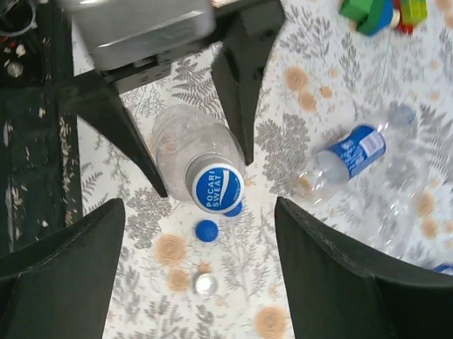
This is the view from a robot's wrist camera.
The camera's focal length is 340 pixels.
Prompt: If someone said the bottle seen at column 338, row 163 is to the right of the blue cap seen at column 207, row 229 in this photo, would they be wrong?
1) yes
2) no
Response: 2

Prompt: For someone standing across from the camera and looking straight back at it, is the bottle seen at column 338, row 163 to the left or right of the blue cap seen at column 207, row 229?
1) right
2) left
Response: 2

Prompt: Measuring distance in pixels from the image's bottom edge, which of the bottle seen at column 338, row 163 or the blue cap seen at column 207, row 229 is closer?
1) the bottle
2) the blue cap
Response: 2

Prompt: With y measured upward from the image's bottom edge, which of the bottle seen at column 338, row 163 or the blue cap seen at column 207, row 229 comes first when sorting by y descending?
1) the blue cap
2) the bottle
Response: 2

